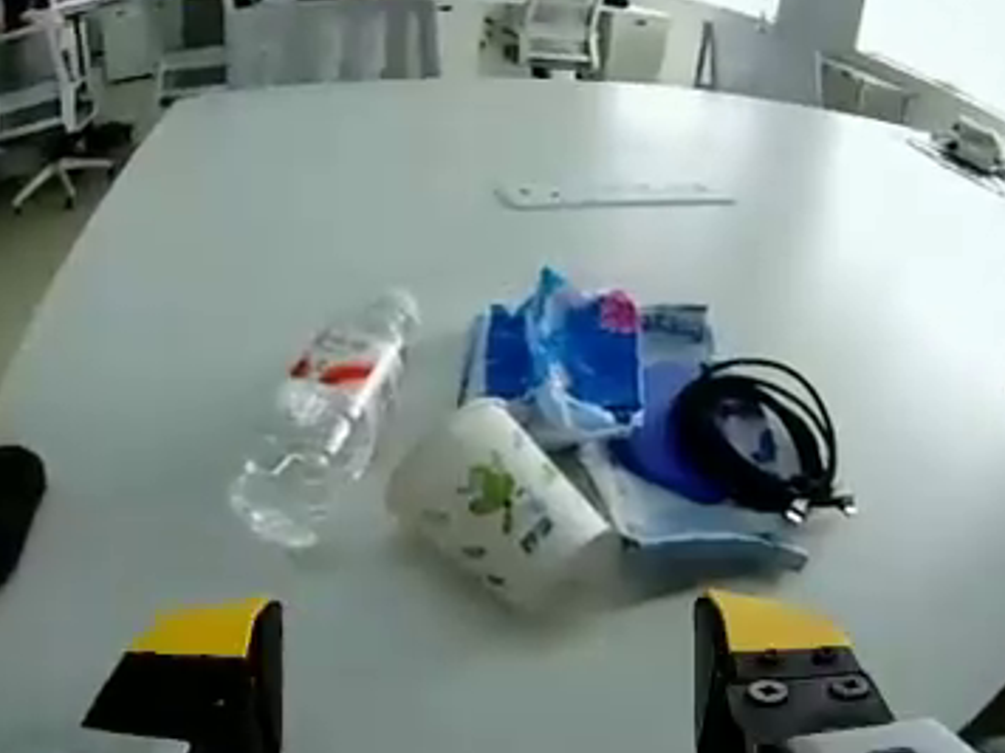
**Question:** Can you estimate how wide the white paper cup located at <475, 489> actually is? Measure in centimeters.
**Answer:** About 8.3 centimeters, judging by the image.

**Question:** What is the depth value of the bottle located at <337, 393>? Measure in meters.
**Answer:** That's 0.275 meters.

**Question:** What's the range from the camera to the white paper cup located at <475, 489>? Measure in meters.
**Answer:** It's roughly 0.236 meters from the lens.

